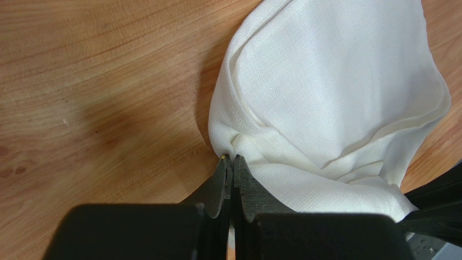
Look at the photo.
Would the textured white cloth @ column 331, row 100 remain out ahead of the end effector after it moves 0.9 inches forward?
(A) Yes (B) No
A

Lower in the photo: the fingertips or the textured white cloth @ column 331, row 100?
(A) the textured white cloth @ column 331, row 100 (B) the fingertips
B

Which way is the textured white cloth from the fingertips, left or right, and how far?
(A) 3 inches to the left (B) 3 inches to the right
B

